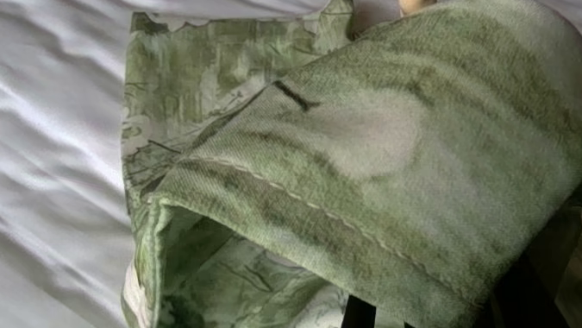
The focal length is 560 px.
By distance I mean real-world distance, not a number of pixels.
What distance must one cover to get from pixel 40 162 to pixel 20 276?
0.265 ft

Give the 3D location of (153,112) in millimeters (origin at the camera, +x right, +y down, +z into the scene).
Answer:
(-93, -33, 407)

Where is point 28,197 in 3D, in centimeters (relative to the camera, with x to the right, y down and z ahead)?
(-16.3, 2.3, 37.9)

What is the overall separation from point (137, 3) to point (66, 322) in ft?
0.840

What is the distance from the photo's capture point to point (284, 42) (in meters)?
0.450

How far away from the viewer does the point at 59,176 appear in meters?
0.387

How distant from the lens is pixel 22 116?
1.339 feet

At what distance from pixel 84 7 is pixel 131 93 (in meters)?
0.096

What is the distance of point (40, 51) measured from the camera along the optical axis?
436 millimetres

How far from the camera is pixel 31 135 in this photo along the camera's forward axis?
40.2 cm

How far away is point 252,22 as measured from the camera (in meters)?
0.462

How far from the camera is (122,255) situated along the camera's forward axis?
34.9cm

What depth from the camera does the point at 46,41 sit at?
17.38 inches

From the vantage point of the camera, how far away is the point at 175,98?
0.418 m

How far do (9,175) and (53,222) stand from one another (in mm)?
47

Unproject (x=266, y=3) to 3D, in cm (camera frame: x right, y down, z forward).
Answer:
(-1.8, -13.0, 48.0)

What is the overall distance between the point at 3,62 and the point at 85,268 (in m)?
0.173

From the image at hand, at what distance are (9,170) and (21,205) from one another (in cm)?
2.9
